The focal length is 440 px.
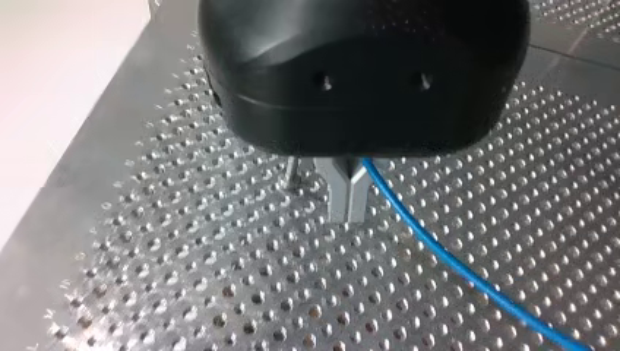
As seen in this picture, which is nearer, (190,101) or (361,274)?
(361,274)

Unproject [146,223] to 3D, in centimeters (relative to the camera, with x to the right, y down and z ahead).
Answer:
(-12.1, 2.4, 32.2)

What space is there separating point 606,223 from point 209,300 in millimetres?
338

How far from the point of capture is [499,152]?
16.23 inches

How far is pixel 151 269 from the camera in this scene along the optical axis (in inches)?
11.98

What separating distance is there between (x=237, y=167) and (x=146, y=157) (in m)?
0.071

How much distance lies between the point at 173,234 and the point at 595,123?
423 millimetres

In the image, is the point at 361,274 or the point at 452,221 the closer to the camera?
the point at 361,274

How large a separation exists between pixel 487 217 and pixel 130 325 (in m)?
0.282

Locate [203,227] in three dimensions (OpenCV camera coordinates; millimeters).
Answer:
(-82, 28, 327)

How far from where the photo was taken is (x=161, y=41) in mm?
422

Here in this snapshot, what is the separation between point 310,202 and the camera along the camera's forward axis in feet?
1.156

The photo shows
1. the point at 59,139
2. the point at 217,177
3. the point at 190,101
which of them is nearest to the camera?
the point at 217,177

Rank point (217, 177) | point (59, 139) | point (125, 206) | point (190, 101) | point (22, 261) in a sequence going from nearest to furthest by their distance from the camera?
point (22, 261), point (125, 206), point (217, 177), point (190, 101), point (59, 139)

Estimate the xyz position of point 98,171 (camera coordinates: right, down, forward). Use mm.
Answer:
(-164, -13, 338)

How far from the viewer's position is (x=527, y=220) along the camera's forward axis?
0.379 m

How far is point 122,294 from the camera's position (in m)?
0.292

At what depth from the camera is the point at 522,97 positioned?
1.515 feet

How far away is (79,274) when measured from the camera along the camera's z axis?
29.5cm

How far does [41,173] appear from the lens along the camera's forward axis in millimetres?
396

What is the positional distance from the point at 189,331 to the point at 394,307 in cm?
14.0

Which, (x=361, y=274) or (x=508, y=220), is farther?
(x=508, y=220)
